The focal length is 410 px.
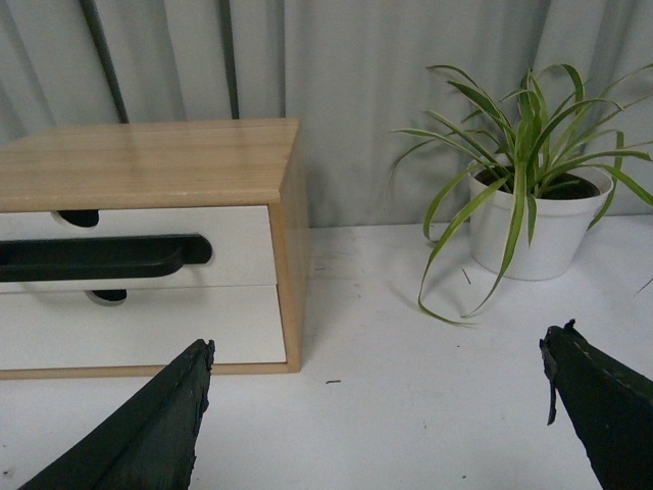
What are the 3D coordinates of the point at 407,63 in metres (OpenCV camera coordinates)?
(0.114, -0.263, 0.570)

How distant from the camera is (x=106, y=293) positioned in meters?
0.381

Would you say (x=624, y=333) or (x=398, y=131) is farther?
(x=398, y=131)

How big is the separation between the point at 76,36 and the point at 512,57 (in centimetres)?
60.9

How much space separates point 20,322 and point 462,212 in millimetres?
494

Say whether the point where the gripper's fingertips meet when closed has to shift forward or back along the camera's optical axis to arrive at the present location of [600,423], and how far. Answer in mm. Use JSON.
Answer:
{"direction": "back", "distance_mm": 18}

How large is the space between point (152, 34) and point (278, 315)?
438 mm

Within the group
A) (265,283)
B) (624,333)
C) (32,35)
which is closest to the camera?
(265,283)

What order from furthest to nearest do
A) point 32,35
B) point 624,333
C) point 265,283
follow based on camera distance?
point 32,35 > point 624,333 > point 265,283

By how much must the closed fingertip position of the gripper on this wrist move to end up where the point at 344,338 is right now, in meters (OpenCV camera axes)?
(0.013, 0.083, 0.387)

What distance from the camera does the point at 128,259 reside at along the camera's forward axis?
13.09 inches

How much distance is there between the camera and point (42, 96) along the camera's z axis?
591 mm

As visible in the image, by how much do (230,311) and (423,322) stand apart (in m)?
0.245

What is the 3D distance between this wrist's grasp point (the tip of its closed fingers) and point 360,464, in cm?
30.0

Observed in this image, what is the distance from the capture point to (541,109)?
1.645ft

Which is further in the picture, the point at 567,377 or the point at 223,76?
the point at 223,76

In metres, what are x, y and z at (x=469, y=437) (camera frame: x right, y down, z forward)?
(0.130, 0.171, 0.368)

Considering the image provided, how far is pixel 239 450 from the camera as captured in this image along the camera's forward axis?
367mm

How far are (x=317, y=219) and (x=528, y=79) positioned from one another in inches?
15.23

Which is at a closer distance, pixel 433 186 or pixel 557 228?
pixel 557 228

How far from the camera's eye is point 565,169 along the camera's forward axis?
0.526 metres

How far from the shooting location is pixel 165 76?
1.918 ft

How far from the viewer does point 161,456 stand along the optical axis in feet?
0.252

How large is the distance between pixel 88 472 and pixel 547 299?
576 millimetres

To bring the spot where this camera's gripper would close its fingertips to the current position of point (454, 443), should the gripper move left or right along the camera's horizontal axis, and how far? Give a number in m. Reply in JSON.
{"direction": "right", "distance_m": 0.107}

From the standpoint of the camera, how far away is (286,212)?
0.361 m

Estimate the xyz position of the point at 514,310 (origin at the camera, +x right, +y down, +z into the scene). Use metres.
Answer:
(0.241, 0.078, 0.519)
